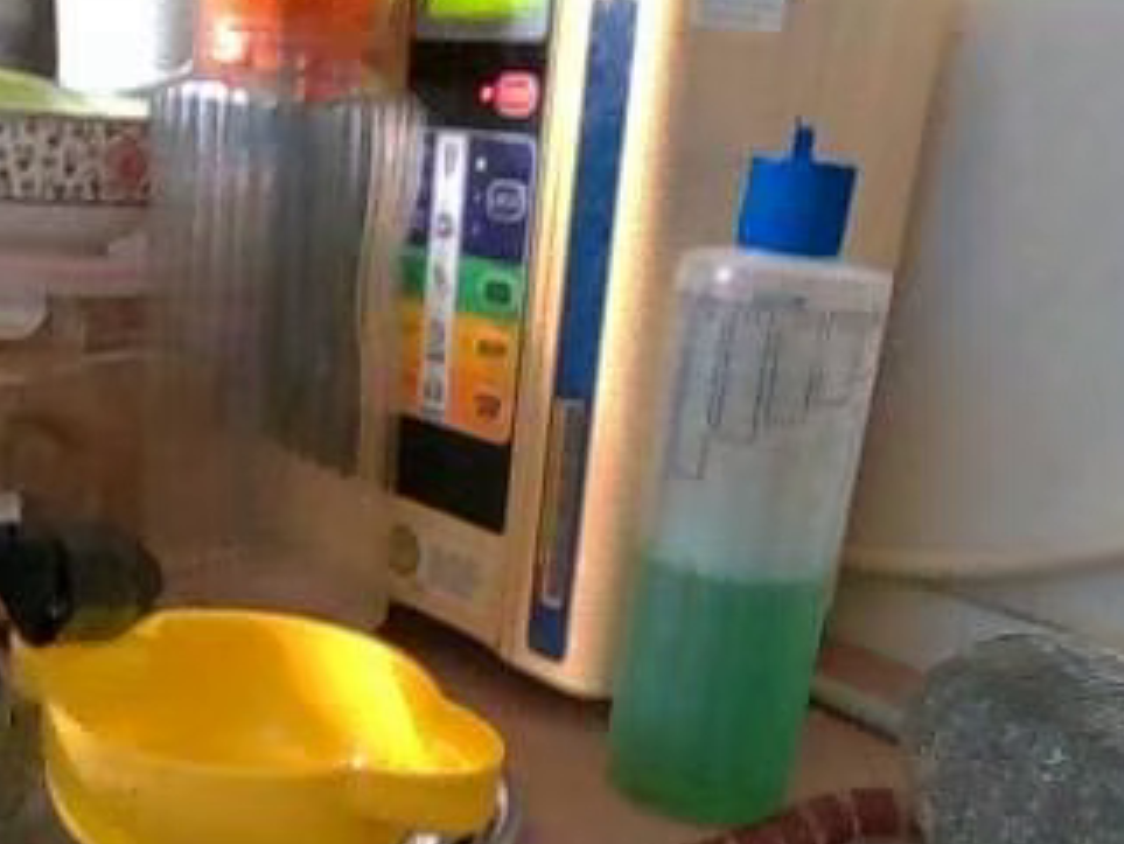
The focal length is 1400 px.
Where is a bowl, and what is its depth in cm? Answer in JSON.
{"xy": [225, 726], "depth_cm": 41.5}
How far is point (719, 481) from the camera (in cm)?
40.8
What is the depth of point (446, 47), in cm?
47.7
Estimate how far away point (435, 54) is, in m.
0.482
